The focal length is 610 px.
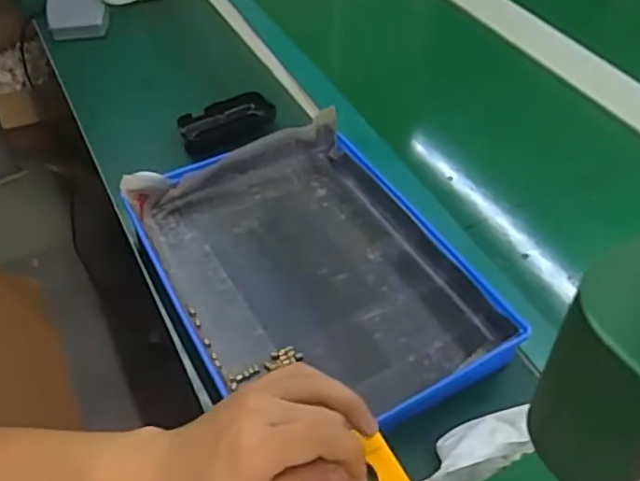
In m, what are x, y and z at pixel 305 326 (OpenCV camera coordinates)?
(-0.012, 0.073, 0.515)

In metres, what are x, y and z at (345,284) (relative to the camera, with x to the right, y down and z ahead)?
(0.023, 0.039, 0.547)

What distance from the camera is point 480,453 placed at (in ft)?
1.352

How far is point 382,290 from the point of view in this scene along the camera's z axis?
1.768 ft

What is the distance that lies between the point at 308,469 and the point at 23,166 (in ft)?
5.537

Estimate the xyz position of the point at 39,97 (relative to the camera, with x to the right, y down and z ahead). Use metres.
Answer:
(-0.783, -0.399, 1.698)

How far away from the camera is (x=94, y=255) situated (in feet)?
5.137

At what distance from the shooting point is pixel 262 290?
54.0 centimetres

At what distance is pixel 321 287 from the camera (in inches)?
21.46

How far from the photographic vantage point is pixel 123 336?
1.408m

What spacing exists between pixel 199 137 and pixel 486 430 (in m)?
0.439

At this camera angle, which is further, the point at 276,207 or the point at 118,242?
the point at 118,242

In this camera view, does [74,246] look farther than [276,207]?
Yes

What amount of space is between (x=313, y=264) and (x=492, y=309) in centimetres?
16.3

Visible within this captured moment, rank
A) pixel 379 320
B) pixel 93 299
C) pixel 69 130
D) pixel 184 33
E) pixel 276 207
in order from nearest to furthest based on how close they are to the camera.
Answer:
pixel 379 320 → pixel 276 207 → pixel 184 33 → pixel 93 299 → pixel 69 130

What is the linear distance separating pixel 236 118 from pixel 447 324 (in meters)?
0.352

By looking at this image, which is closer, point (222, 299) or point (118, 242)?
point (222, 299)

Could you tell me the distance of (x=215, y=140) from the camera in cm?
69.1

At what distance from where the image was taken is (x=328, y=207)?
2.038 feet

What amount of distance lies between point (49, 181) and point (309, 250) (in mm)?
1295

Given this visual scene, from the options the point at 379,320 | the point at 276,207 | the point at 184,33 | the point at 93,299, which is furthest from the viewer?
the point at 93,299

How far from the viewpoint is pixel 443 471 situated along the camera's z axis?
0.410 meters

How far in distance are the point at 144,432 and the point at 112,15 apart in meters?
0.696
